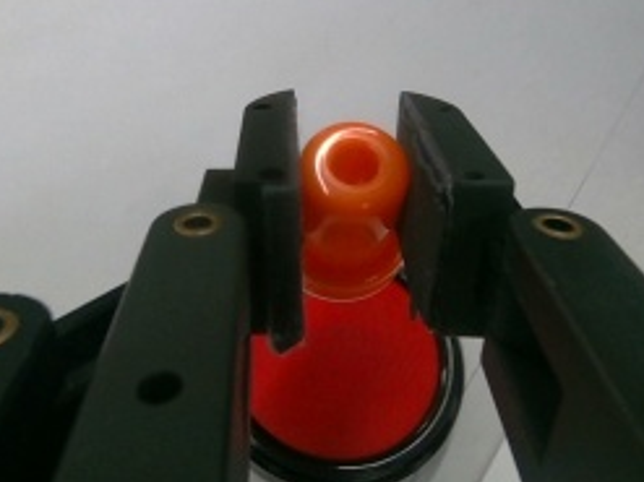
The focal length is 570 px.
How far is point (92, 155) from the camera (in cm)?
19.6
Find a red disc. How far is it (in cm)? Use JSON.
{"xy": [342, 394], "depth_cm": 14.1}
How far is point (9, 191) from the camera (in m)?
0.184
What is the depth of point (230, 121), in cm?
21.4
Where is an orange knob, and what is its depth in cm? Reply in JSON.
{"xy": [350, 162], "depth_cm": 10.2}
